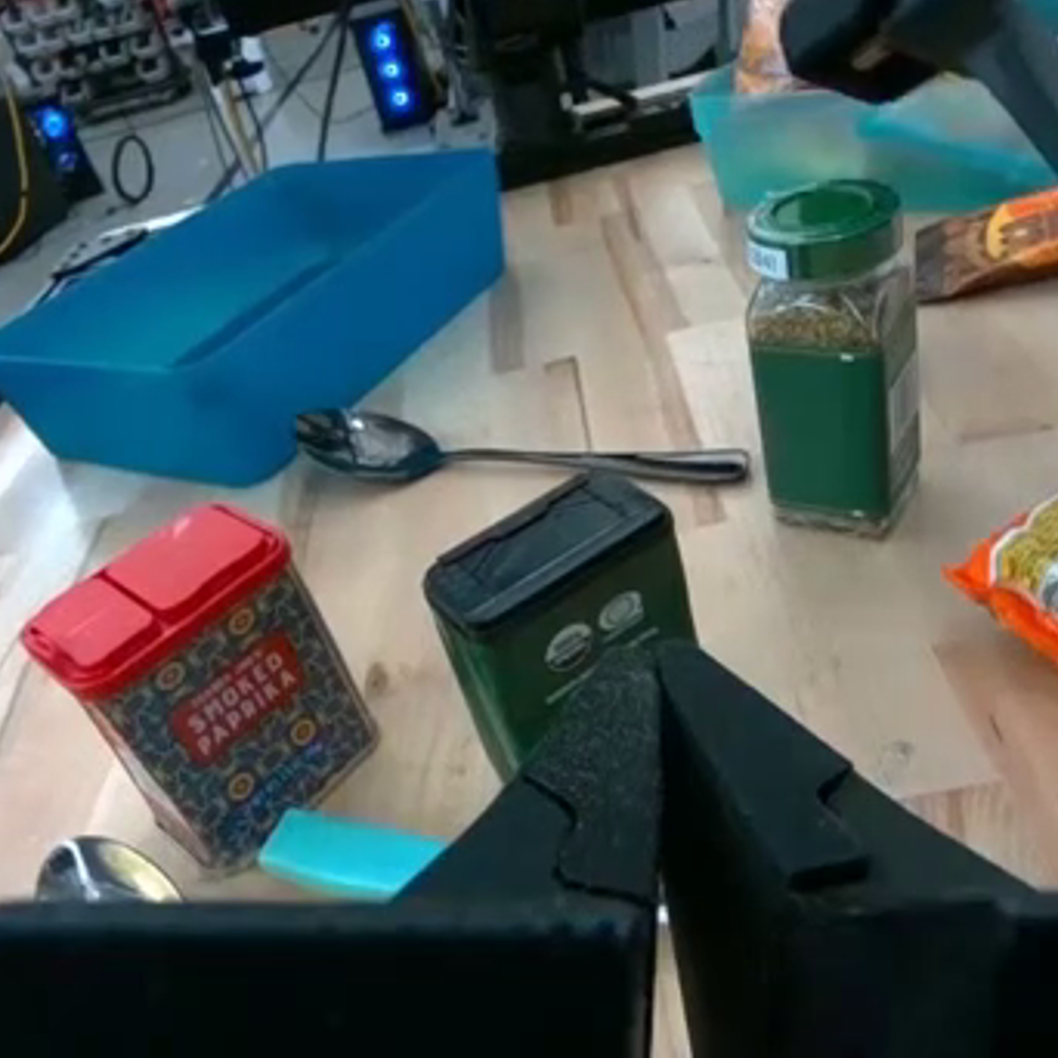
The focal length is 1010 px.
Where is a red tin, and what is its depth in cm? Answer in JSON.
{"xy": [199, 688], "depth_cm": 25.9}
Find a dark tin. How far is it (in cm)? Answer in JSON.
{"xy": [561, 614], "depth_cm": 23.0}
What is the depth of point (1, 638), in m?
0.407
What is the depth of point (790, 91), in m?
0.528
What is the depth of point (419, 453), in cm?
43.3
